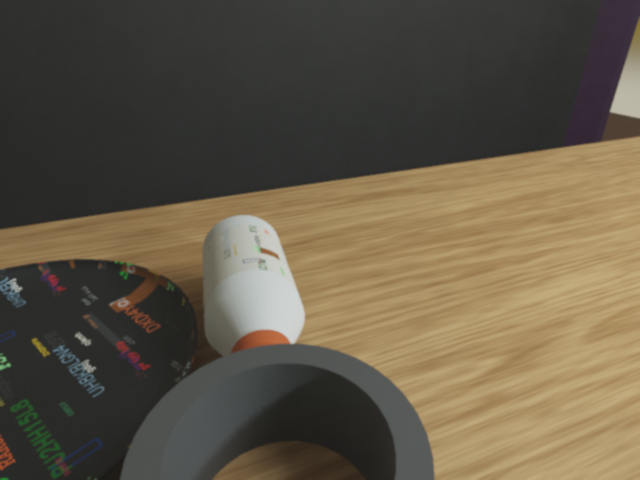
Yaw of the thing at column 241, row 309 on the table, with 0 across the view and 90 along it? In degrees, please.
76
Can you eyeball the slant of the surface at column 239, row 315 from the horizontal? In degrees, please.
39
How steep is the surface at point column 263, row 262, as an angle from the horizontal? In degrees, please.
18
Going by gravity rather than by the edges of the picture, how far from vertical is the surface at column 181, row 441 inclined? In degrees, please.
0
